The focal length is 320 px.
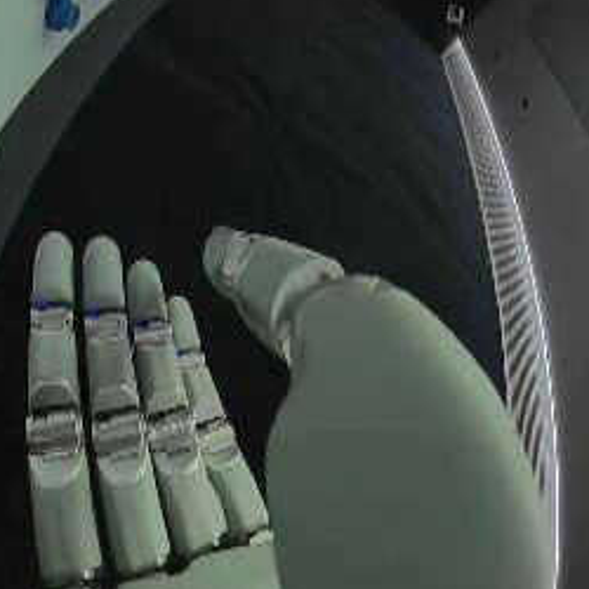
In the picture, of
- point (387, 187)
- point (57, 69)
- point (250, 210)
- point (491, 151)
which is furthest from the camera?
point (491, 151)

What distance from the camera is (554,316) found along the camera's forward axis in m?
1.265

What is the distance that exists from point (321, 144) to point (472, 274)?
0.940 metres

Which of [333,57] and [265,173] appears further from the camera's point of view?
[333,57]

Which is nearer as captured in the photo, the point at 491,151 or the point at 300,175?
the point at 300,175

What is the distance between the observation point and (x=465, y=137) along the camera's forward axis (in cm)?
199.0

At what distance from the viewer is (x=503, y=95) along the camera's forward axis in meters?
1.764

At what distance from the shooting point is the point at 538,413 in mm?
1217

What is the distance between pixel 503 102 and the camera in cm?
175.7

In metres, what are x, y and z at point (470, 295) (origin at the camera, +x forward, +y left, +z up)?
(1.394, -0.833, 0.016)

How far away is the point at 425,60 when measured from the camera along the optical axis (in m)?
2.021

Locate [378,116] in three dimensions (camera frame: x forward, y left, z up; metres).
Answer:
(1.343, -0.372, 0.643)

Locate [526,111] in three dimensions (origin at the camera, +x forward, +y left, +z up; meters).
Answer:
(1.579, -1.408, 0.945)

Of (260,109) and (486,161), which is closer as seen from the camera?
(260,109)

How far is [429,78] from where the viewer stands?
193.2cm

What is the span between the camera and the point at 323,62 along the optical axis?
123.6cm

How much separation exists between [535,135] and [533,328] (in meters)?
0.919

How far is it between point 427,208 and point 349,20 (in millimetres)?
948

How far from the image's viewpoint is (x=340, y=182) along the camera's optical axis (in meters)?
1.065

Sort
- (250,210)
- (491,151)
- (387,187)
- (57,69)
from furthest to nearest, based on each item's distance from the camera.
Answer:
(491,151) → (387,187) → (250,210) → (57,69)

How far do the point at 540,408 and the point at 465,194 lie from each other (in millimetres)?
1014

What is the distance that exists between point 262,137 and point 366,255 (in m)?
0.443

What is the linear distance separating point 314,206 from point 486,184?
144.4 cm
